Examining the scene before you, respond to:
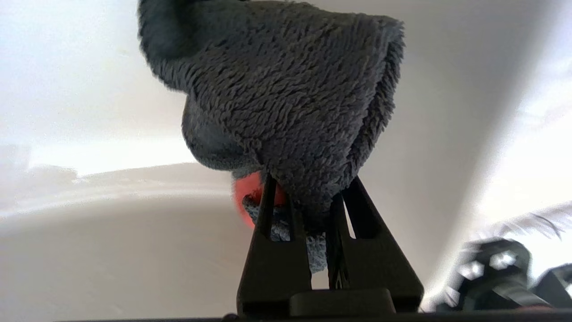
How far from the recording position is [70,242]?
0.219m

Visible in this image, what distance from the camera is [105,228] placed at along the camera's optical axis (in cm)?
22.8

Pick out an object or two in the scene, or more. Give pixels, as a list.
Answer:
- towel [286, 89]

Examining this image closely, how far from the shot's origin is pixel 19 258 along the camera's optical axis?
21.0cm

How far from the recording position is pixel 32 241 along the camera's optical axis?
0.705ft

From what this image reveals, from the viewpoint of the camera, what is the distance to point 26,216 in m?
0.214

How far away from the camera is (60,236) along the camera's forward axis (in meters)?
0.219

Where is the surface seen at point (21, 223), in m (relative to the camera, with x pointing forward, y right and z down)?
(0.214, -0.200, 0.046)

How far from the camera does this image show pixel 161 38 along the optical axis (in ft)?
0.322

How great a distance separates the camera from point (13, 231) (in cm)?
21.4

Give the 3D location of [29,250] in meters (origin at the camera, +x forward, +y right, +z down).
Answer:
(0.212, -0.192, 0.066)
